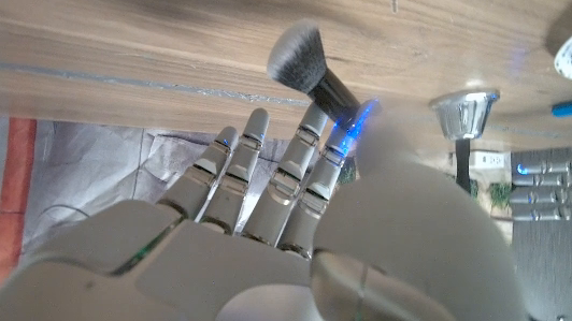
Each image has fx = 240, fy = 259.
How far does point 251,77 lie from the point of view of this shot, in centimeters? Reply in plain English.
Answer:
The depth is 27.7 centimetres.
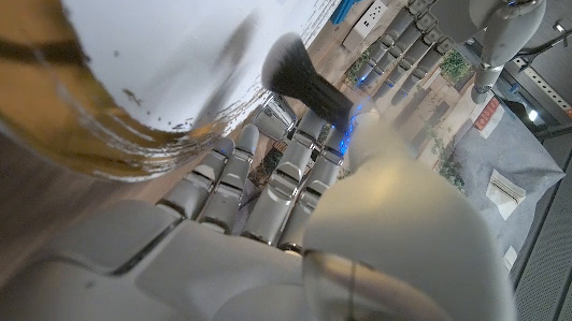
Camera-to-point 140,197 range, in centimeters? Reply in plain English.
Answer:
Looks like 16.4 centimetres.
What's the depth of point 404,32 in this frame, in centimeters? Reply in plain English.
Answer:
About 34.5 centimetres.
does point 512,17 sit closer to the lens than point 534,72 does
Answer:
yes
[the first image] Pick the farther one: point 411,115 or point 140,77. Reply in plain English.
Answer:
That's point 411,115.
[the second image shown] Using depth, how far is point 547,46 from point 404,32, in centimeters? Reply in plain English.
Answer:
They're about 205.1 centimetres apart.
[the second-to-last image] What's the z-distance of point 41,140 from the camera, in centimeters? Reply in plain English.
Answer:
Looks like 45.4 centimetres.
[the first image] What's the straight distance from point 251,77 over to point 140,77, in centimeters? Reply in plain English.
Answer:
That's roughly 12.8 centimetres.
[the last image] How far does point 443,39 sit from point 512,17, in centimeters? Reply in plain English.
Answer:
They're about 7.1 centimetres apart.
